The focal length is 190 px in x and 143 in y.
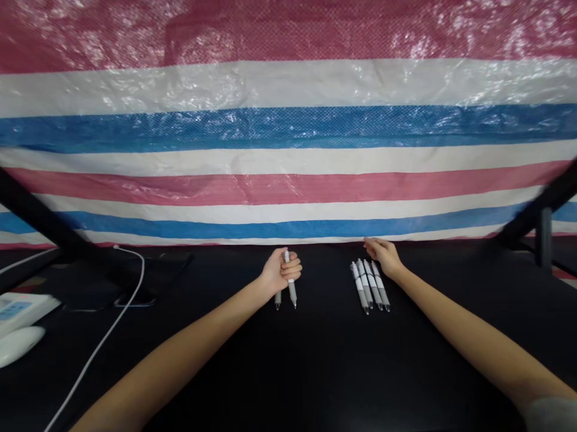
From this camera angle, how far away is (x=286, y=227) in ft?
1.359

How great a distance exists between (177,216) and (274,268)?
24.2 cm

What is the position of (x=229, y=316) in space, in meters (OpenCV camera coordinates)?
(-0.089, 0.202, 0.293)

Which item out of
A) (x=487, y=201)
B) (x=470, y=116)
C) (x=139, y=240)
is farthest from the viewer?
(x=139, y=240)

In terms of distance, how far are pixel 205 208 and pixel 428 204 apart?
0.450 metres

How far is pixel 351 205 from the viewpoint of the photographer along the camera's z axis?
37.3 cm

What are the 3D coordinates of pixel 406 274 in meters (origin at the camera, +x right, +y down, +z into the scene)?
(0.231, 0.151, 0.355)

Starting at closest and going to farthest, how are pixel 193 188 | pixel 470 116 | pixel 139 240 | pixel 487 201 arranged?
pixel 470 116
pixel 193 188
pixel 487 201
pixel 139 240

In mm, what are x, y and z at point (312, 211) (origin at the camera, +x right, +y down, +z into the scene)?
(48, -12, 382)

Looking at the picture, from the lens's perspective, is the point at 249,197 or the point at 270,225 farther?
the point at 270,225

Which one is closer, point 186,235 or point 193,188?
point 193,188

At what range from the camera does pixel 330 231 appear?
1.417ft

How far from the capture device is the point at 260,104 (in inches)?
9.82

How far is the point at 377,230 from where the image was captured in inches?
16.86

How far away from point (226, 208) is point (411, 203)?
1.217ft

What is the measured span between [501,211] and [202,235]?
2.376ft

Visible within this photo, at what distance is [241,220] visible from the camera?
0.391 meters

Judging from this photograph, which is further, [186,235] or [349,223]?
[186,235]

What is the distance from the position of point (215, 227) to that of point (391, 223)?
1.267 feet

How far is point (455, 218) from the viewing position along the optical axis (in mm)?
417

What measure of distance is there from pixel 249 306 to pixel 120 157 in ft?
1.312

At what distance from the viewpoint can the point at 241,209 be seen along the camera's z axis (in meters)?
0.376

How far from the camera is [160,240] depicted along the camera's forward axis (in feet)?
1.605
